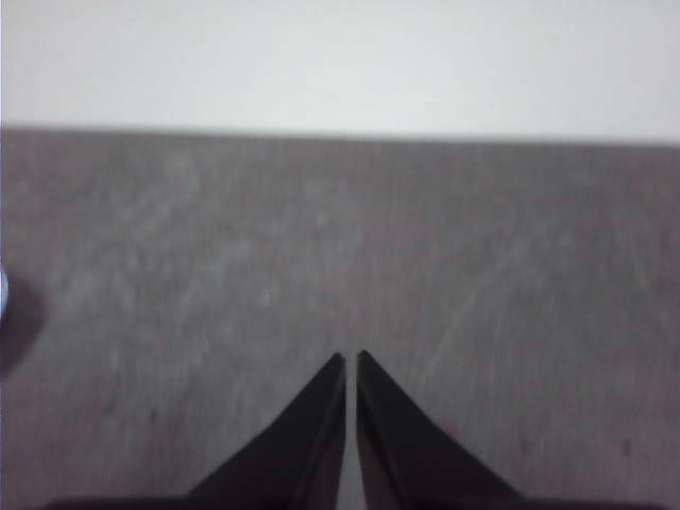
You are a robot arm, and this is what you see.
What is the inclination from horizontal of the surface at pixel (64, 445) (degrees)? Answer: Approximately 0°
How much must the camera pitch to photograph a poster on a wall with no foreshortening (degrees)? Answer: Approximately 32°
